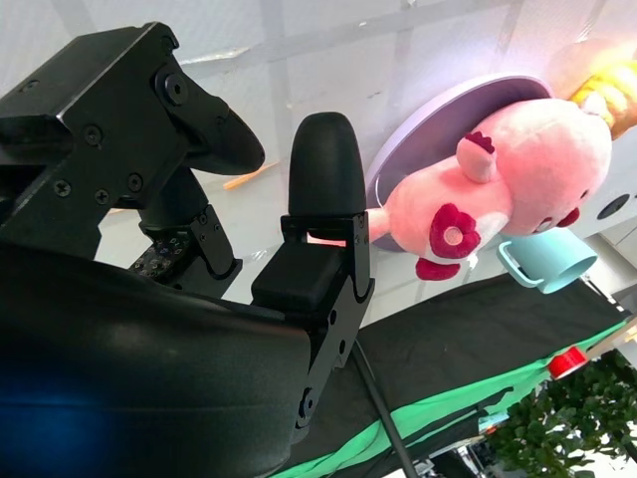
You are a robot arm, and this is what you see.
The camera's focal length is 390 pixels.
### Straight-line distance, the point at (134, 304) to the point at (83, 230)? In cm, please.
About 1.9cm

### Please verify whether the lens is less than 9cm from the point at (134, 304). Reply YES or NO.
YES

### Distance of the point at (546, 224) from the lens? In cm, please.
About 29.6cm

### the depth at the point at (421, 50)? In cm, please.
About 27.6cm

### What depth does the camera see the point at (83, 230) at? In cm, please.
About 6.9cm

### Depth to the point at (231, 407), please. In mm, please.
About 71mm

